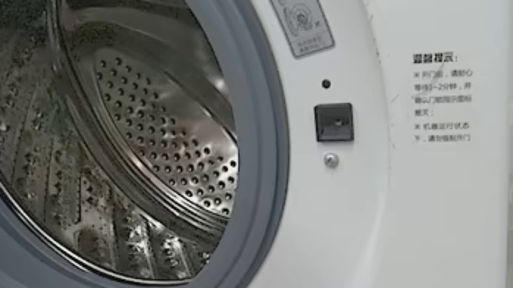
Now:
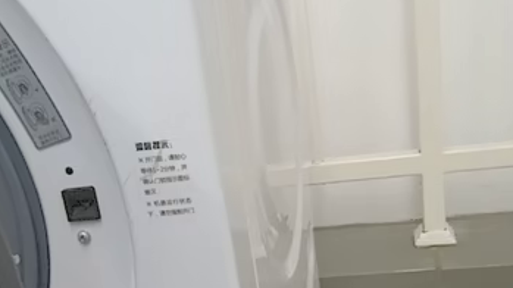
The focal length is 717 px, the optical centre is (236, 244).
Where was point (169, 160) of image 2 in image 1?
[451, 77]
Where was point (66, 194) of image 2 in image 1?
[319, 111]
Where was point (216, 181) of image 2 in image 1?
[502, 104]
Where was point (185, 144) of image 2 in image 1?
[474, 59]
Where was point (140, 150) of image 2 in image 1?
[418, 63]
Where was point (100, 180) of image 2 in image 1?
[361, 96]
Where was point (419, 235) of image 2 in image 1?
out of view
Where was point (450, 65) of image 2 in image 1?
out of view
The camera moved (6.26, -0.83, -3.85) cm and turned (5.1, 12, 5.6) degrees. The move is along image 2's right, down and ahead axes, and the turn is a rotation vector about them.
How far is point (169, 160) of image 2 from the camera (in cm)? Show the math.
Match in image 1: (451, 77)
Lens distortion: small
Corrected for the turn = (451, 77) rotated by (-5.1, -12, -5.6) degrees = (280, 136)
Shift in x = 280 - 169 = 111 px
Pixels from centre = 280 - 236 = 44 px
Depth = (focal length * move right - pixels from centre * move ahead) / shift = (717 * 6.26 - 44 * (-3.85)) / 111 = (4488.42 - (-169.4)) / 111 = 4657.82 / 111 = 42.0 cm
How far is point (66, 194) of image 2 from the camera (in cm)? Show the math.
Match in image 1: (319, 111)
Lens distortion: small
Corrected for the turn = (319, 111) rotated by (-5.1, -12, -5.6) degrees = (158, 176)
Shift in x = 158 - 66 = 92 px
Pixels from centre = 158 - 236 = -78 px
Depth = (focal length * move right - pixels from centre * move ahead) / shift = (717 * 6.26 - (-78) * (-3.85)) / 92 = (4488.42 - 300.3) / 92 = 4188.12 / 92 = 45.5 cm
